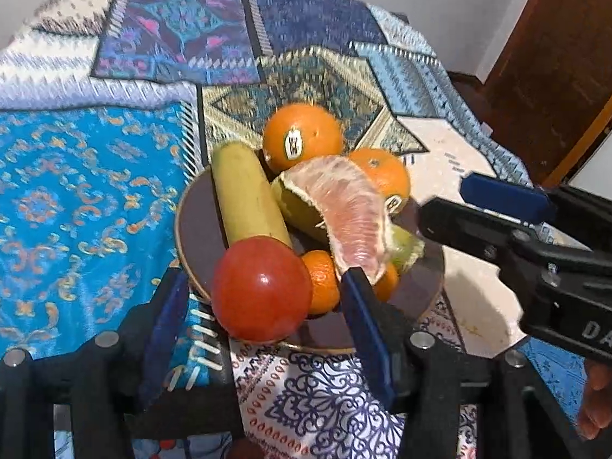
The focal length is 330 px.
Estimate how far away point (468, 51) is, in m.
1.670
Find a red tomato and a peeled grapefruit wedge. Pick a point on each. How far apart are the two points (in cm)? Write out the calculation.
Red tomato: pixel (260, 289), depth: about 13.5 cm
Peeled grapefruit wedge: pixel (351, 205), depth: about 19.1 cm
Offset across the image: about 6.1 cm
Depth offset = 19.1 - 13.5 = 5.6 cm
Distance = sqrt(offset across the image^2 + depth offset^2) = sqrt(6.1^2 + 5.6^2) = 8.3 cm
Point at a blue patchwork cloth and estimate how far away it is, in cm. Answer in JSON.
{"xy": [167, 29], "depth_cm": 37.6}
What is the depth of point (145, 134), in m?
0.283
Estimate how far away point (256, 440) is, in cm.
14.6
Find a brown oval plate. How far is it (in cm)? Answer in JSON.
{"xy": [200, 240], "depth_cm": 20.6}
